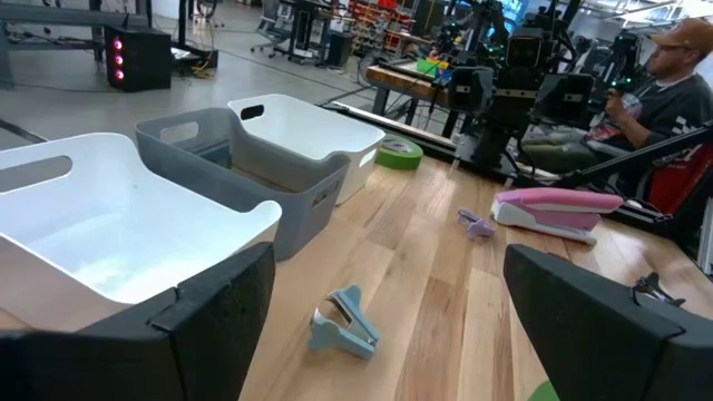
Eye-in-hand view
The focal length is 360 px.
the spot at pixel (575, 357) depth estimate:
3.1 inches
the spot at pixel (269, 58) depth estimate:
204.7 inches
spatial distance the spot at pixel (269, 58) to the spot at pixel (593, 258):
213.2 inches
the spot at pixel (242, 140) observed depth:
18.6 inches
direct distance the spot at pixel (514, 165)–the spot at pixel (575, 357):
28.1 inches
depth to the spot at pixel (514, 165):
28.7 inches
